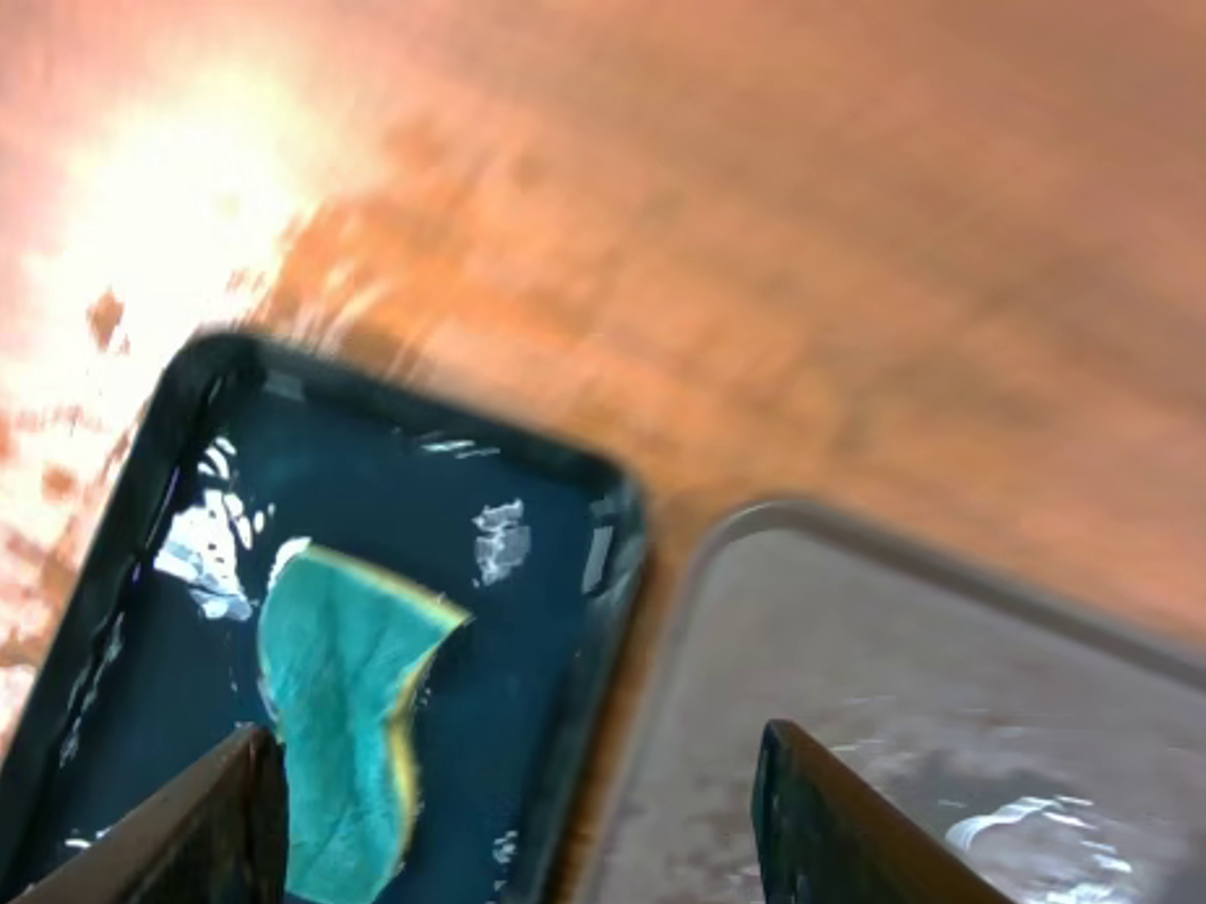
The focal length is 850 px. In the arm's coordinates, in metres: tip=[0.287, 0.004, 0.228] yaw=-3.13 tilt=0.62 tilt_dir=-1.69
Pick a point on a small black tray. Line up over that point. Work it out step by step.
Small black tray: pixel (287, 452)
Spot straight below the gripper: (459, 650)
Offset right in the image ~ -0.070 m
Offset up in the image ~ 0.077 m
Image right, in the arm's axes = (cos(yaw), sin(yaw)) = (cos(-3.13), sin(-3.13)) = (-1.000, -0.012)
Image up, in the arm's axes = (-sin(yaw), cos(yaw)) = (0.012, -1.000)
Move = offset right * image right + offset up * image up = -0.070 * (-1.000, -0.012) + 0.077 * (0.012, -1.000) = (0.071, -0.076) m
Goal = tip + move = (0.287, 0.004) + (0.071, -0.076) = (0.358, -0.072) m
Length of the move = sqrt(0.071**2 + (-0.076)**2) = 0.104 m
Lined up before moving (within 0.02 m)? 0.104 >= 0.02, so no
